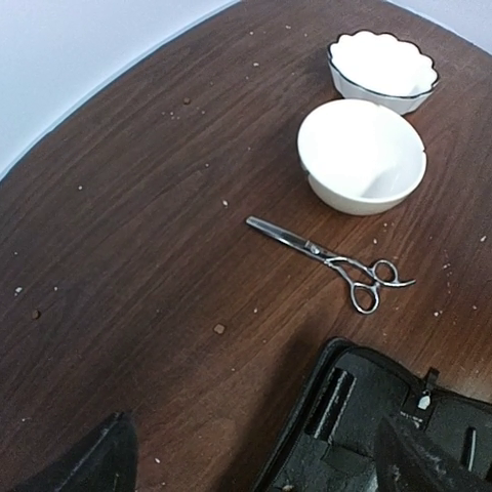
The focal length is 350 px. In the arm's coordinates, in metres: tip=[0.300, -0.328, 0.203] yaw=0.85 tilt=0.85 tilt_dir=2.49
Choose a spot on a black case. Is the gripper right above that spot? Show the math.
Black case: pixel (357, 386)
Going straight down, the gripper lands at: (275, 414)
Error right in the picture: about 0.063 m
Error up in the picture: about 0.019 m
Picture right, in the arm's axes = (cos(yaw), sin(yaw)) = (cos(0.85), sin(0.85)) = (0.660, 0.751)
Picture up, in the arm's axes = (-sin(yaw), cos(yaw)) = (-0.751, 0.660)
Move = error right * picture right + error up * picture up = 0.063 * (0.660, 0.751) + 0.019 * (-0.751, 0.660) = (0.027, 0.060) m
Target = tip + move = (0.300, -0.328) + (0.027, 0.060) = (0.327, -0.268) m
Distance to move = sqrt(0.027^2 + 0.060^2) = 0.066 m
Lined up (within 0.02 m)? 0.066 >= 0.02, so no
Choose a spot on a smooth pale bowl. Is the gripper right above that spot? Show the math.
Smooth pale bowl: pixel (361, 153)
Going straight down, the gripper lands at: (275, 414)
Error right in the picture: about 0.094 m
Error up in the picture: about 0.243 m
Picture right, in the arm's axes = (cos(yaw), sin(yaw)) = (cos(0.85), sin(0.85)) = (0.660, 0.751)
Picture up, in the arm's axes = (-sin(yaw), cos(yaw)) = (-0.751, 0.660)
Move = error right * picture right + error up * picture up = 0.094 * (0.660, 0.751) + 0.243 * (-0.751, 0.660) = (-0.120, 0.231) m
Target = tip + move = (0.300, -0.328) + (-0.120, 0.231) = (0.180, -0.097) m
Distance to move = sqrt((-0.120)^2 + 0.231^2) = 0.260 m
Lined up (within 0.02 m)? 0.260 >= 0.02, so no
